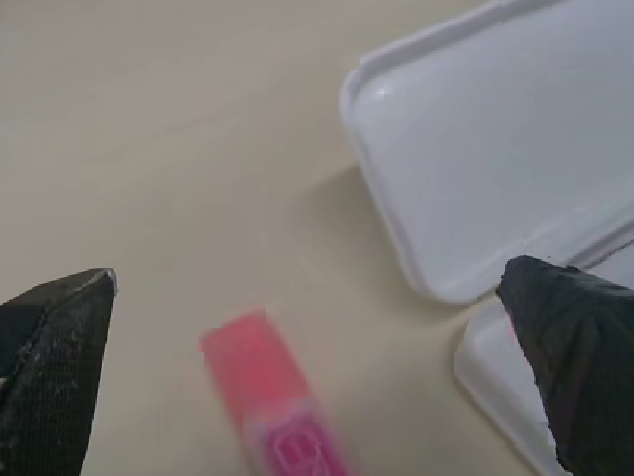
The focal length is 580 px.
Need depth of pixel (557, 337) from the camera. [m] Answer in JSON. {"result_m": 0.087}
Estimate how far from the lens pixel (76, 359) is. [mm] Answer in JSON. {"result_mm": 80}
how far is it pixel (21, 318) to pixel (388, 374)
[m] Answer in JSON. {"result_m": 0.143}
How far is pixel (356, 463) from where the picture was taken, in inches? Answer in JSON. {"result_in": 6.9}
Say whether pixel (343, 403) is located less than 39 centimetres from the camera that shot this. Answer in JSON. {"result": true}
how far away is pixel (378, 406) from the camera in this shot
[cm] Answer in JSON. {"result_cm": 18.8}
